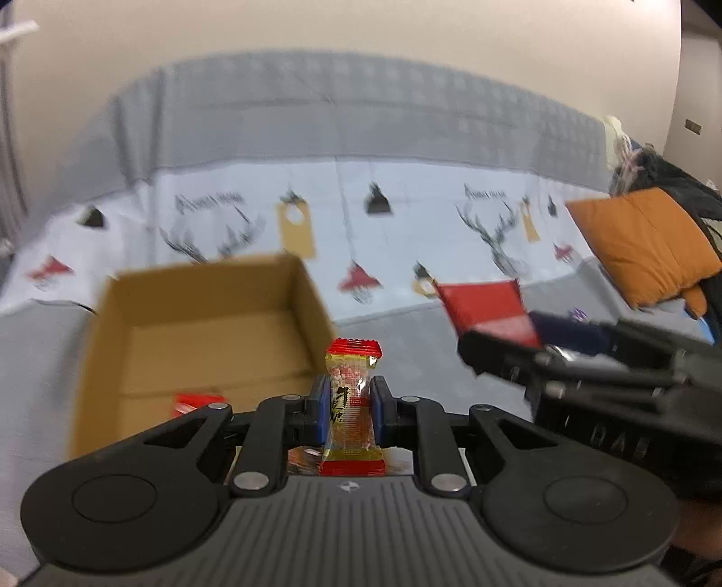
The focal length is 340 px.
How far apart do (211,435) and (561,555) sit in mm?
81

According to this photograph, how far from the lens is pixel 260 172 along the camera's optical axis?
0.570m

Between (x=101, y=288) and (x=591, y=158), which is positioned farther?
(x=591, y=158)

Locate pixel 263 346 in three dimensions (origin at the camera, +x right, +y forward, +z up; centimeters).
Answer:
(-12.8, 45.9, -6.2)

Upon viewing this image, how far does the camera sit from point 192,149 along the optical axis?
524mm

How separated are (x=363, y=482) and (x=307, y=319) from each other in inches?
15.60

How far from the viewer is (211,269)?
43.4 cm

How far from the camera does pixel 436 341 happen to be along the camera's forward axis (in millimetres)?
550

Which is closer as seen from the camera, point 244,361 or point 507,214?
point 244,361

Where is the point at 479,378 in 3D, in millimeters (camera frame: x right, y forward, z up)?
(195, 492, -119)

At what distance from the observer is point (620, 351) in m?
0.151

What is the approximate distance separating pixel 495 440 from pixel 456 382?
0.435 meters

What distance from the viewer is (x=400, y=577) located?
37 mm

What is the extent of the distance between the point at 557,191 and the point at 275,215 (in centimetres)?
86.1

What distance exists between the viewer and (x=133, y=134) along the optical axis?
486 mm

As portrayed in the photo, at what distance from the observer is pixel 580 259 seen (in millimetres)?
760

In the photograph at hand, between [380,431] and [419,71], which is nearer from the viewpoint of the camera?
[380,431]

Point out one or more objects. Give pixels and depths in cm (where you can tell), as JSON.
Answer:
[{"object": "white printed sheet", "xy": [406, 217], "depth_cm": 66.7}, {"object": "orange pillow", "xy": [645, 244]}, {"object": "open cardboard box", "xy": [203, 325], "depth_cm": 46.9}]
